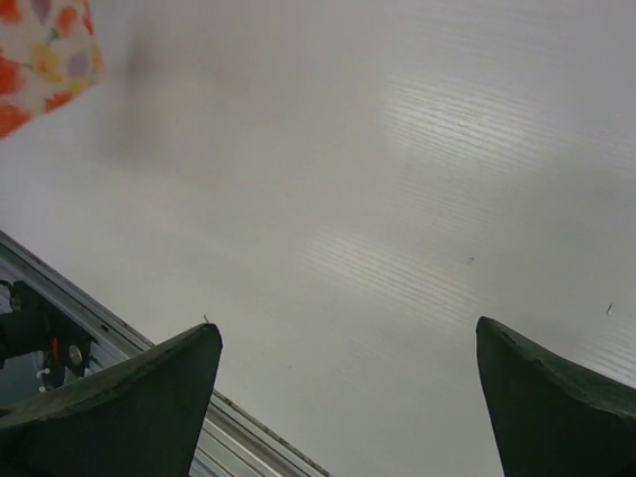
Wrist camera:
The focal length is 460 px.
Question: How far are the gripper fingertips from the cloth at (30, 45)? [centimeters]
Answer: 36.3 centimetres

